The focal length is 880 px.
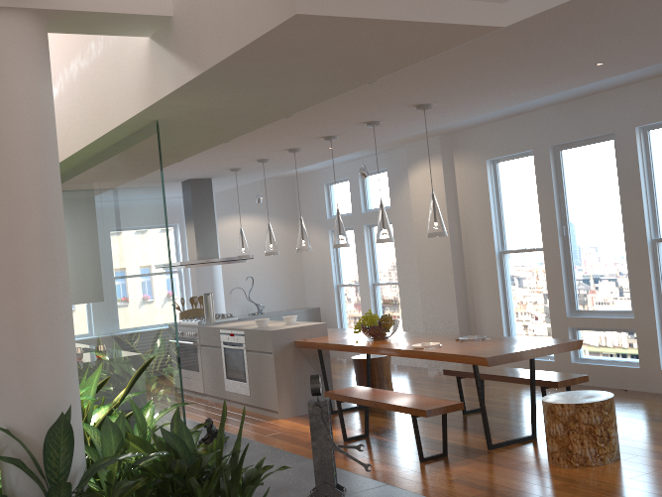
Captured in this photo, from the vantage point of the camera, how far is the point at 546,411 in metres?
5.67

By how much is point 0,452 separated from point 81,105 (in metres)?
2.41

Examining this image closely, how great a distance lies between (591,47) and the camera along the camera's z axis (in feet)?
16.4

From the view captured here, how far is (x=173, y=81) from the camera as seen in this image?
3.87m

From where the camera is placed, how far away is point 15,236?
137 inches

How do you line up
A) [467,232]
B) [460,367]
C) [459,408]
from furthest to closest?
1. [467,232]
2. [460,367]
3. [459,408]

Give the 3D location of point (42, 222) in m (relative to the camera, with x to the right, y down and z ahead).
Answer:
(-1.14, -0.10, 3.53)

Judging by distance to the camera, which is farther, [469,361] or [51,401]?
[469,361]

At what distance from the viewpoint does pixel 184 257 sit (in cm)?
1301

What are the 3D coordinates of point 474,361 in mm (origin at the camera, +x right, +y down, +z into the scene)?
(975, 768, 5966)

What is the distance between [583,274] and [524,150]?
1.40 metres

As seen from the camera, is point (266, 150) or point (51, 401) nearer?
point (51, 401)

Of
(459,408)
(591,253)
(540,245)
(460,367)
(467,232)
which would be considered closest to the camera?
(459,408)

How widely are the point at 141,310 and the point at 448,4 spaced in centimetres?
273

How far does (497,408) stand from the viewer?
25.3ft

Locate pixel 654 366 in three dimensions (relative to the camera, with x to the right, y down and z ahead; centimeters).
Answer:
(283, 103, 763)

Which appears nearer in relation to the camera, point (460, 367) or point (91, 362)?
point (91, 362)

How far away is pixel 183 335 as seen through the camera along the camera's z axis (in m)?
10.4

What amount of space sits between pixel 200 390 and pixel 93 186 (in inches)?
186

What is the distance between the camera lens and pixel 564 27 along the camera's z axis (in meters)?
4.45

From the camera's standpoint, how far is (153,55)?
408 centimetres

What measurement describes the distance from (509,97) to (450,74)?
49.6 inches

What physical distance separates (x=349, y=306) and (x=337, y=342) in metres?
4.57
